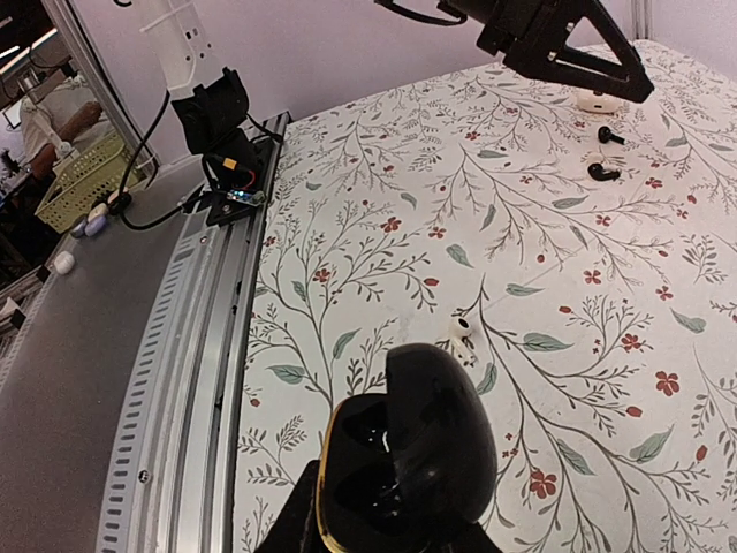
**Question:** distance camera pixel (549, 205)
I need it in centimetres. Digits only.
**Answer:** 30.6

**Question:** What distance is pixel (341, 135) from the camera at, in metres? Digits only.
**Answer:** 0.518

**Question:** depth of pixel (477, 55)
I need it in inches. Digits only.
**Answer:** 23.9

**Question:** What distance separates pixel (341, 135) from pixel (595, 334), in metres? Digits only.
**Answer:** 0.419

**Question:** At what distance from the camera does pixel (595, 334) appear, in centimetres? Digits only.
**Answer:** 21.7

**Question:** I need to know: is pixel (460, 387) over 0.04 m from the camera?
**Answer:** yes

